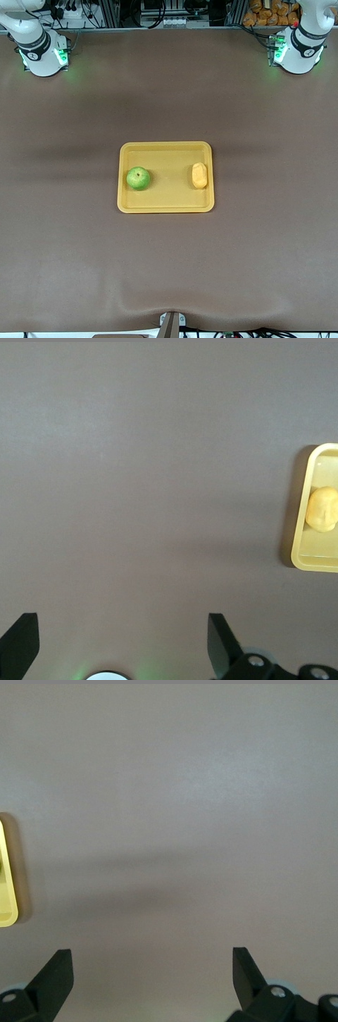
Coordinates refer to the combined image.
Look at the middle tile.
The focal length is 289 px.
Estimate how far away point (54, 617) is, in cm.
68.5
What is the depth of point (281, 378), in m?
0.549
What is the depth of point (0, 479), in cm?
62.5
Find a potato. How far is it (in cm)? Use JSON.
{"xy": [323, 509], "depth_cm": 54.8}
